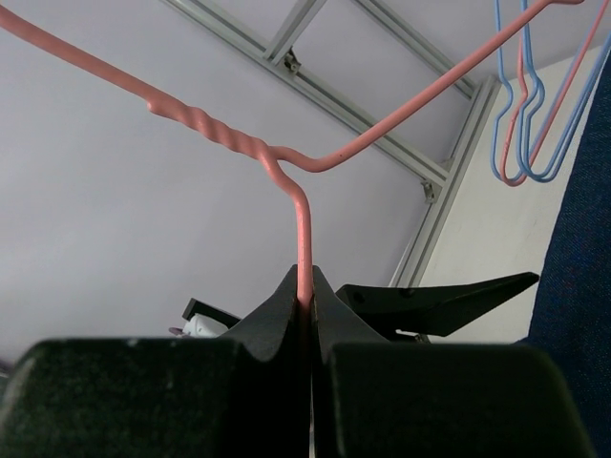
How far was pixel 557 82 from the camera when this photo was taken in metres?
0.743

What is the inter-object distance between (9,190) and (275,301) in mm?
743

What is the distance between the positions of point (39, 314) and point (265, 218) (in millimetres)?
451

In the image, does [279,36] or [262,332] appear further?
[279,36]

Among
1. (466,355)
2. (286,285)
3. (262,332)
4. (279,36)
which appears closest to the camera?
(466,355)

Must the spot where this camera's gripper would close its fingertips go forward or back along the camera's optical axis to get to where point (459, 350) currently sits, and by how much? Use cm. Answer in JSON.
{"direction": "back", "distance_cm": 11.5}

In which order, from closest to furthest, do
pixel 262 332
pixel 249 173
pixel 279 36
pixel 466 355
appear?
pixel 466 355, pixel 262 332, pixel 279 36, pixel 249 173

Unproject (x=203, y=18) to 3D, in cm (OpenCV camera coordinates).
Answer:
(-18.7, -37.7, 65.4)

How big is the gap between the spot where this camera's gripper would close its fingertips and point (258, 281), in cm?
66.9

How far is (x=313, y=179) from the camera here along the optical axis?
0.839m

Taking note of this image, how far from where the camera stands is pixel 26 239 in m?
0.651

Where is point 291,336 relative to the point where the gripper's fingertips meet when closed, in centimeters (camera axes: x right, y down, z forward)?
(-0.3, 0.8, -6.2)

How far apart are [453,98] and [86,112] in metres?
0.841

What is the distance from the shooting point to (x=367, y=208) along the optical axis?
2.928 ft

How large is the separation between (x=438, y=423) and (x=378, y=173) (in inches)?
35.24

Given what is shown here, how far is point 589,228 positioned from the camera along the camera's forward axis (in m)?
0.152

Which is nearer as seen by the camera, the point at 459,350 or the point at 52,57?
the point at 459,350

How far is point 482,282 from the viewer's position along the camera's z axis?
0.776 feet

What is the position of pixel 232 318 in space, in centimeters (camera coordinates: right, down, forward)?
(-11.4, 12.8, 55.0)

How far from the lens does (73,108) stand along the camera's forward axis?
66.7 centimetres

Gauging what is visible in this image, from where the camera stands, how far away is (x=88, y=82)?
67.3 cm

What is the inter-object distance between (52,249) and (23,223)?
0.063 metres

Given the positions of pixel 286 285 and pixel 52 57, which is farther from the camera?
pixel 52 57

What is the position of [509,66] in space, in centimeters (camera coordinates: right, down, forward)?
(45.4, -37.6, 84.0)

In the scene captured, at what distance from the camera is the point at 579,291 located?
0.480 feet

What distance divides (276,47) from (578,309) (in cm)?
63.4

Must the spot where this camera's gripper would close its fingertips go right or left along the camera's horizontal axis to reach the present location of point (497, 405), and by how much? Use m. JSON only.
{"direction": "right", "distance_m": 0.017}
